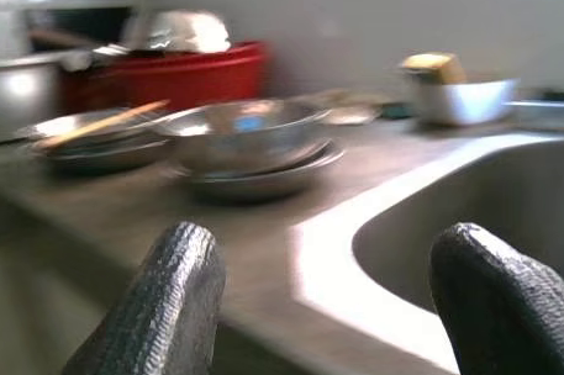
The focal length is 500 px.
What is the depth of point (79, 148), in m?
0.53
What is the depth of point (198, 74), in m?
0.81
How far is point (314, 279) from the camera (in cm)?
29.4
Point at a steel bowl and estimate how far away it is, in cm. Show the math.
Pixel: (265, 135)
Edges: (173, 145), (321, 129)
Span in pixels = √((321 - 173)² + (145 - 129)²) = 149 px
True span ≈ 12.4 cm
Distance = focal length × true span / span in pixels = 500 × 12.4 / 149 = 41.6 cm
